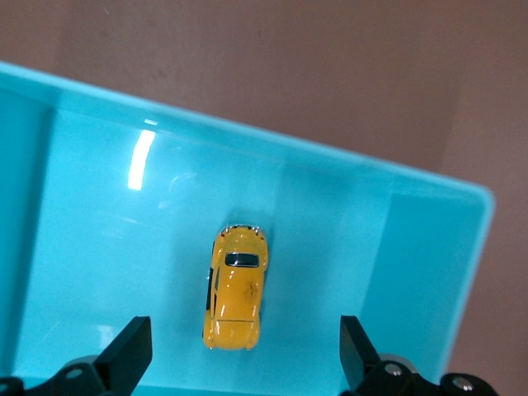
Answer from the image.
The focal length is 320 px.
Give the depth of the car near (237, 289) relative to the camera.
Around 23.3 cm.
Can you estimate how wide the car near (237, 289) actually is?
Around 4.1 cm.
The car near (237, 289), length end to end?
Around 9.3 cm.
